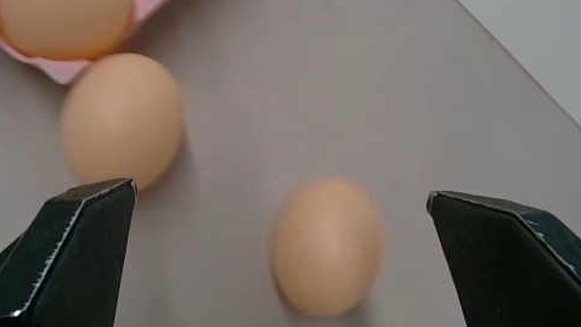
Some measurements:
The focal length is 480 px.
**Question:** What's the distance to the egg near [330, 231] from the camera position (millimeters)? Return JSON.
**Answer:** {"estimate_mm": 156}

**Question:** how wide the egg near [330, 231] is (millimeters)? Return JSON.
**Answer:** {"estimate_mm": 37}

